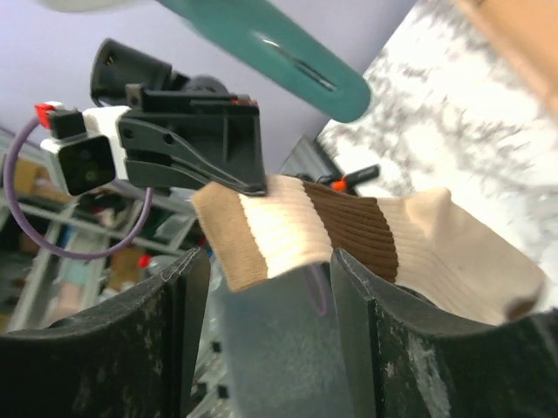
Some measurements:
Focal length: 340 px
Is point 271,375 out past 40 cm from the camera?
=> yes
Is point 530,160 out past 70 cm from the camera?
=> no
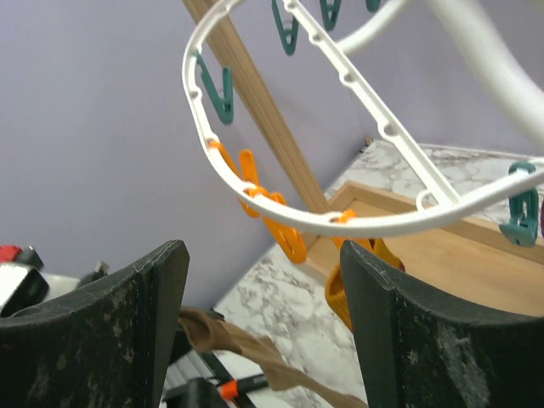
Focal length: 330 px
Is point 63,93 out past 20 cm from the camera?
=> yes
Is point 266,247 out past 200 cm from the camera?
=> no
